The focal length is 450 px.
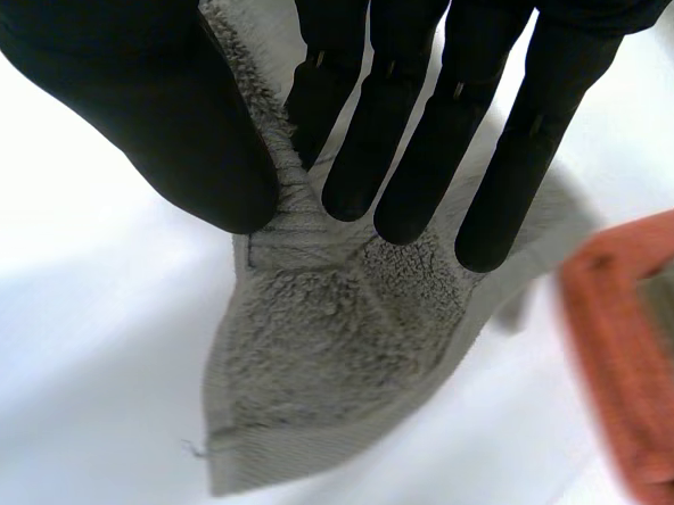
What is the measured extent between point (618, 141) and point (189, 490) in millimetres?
491

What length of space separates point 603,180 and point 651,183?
7.6 cm

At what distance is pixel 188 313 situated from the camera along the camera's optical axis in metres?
0.244

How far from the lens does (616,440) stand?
12.35 inches

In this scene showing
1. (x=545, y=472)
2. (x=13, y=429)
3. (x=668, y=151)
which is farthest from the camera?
(x=668, y=151)

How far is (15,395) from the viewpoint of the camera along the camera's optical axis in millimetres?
211

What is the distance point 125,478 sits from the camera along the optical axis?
0.216 meters

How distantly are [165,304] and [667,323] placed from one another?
31.5 centimetres

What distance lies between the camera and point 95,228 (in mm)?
238

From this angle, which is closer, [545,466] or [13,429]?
[13,429]

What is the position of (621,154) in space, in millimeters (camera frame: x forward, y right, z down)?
(449, 288, -100)

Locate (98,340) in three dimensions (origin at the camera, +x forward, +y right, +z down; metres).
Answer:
(0.227, -0.121, 0.045)

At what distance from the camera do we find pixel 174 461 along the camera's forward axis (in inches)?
8.85

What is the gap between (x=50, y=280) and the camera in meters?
0.227

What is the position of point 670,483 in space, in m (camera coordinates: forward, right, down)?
(0.305, 0.232, 0.161)

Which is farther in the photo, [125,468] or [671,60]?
[671,60]

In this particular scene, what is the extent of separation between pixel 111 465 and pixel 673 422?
0.345 meters

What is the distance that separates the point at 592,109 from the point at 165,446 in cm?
48.2

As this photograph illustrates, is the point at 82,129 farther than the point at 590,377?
No

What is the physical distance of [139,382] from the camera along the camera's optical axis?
22.8 cm

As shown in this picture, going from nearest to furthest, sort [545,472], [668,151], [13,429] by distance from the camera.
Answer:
[13,429] < [545,472] < [668,151]

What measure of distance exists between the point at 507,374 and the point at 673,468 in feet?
0.421

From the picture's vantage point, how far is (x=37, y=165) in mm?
236
